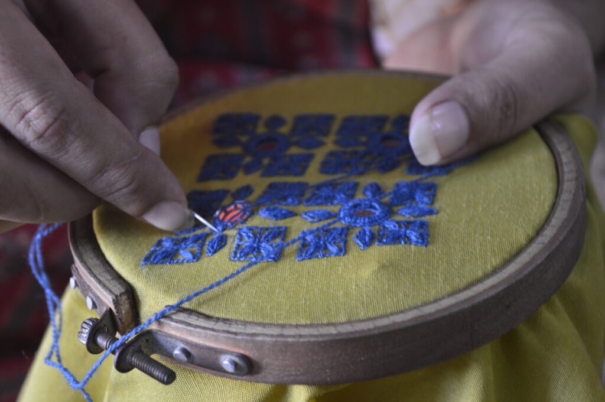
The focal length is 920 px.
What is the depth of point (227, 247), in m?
0.304
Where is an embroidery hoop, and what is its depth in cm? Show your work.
Location: (377, 332)
Edges: (120, 332), (573, 264)
Apparent size = √((573 − 120)² + (332 − 264)²) = 458 px
Physical size ≈ 13.7 cm
Distance from the camera = focal length × physical size ÷ apparent size = 920 × 13.7 ÷ 458 = 27.5 cm
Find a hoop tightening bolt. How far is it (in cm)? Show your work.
Location: (126, 353)
Edges: (81, 327), (173, 381)
Apparent size = √((173 − 81)² + (381 − 327)²) = 107 px
Physical size ≈ 3.2 cm
Distance from the camera = focal length × physical size ÷ apparent size = 920 × 3.2 ÷ 107 = 27.5 cm
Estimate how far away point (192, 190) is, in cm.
34.4
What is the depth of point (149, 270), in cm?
29.6
